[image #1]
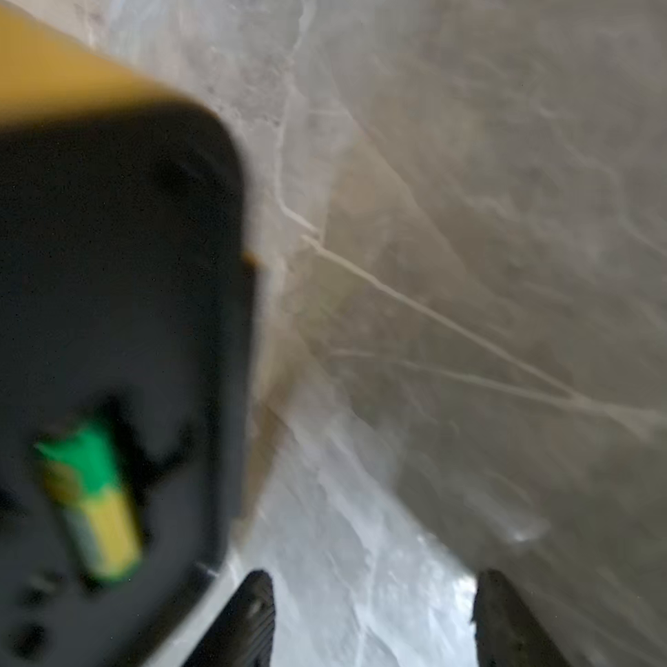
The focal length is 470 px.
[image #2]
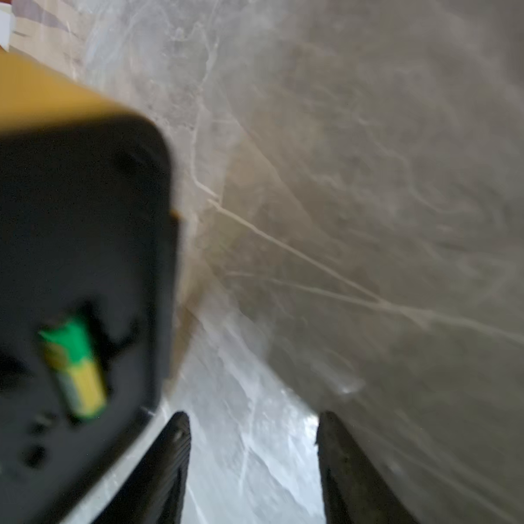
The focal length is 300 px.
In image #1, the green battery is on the left.
